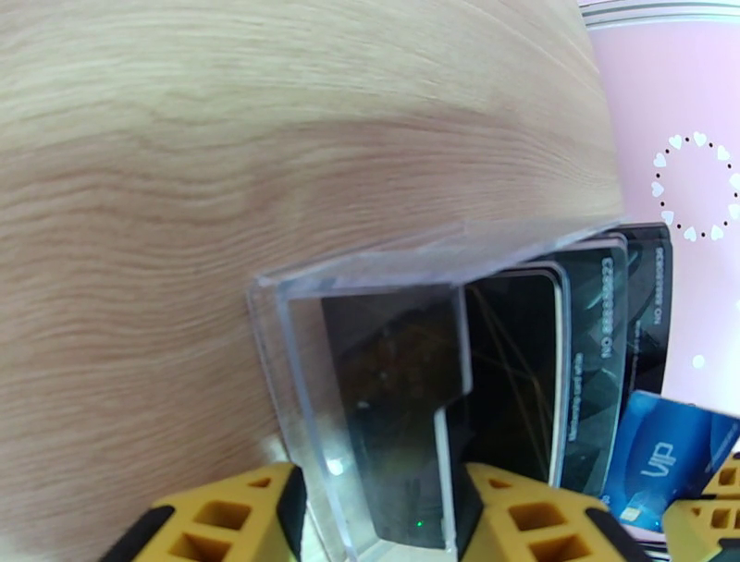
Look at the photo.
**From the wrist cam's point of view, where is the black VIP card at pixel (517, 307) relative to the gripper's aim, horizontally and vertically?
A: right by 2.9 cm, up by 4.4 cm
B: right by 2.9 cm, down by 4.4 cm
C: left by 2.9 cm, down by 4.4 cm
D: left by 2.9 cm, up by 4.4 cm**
A

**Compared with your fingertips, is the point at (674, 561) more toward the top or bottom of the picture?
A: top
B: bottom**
B

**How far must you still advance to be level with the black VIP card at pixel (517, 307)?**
1.1 cm.

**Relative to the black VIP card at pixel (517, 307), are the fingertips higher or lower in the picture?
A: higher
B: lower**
B

